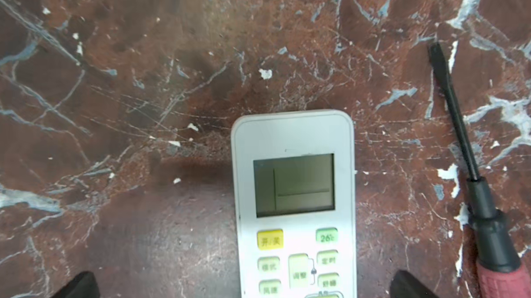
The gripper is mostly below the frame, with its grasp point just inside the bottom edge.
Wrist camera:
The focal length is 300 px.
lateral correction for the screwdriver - Right
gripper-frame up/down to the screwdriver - 0.048 m down
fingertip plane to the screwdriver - 0.030 m
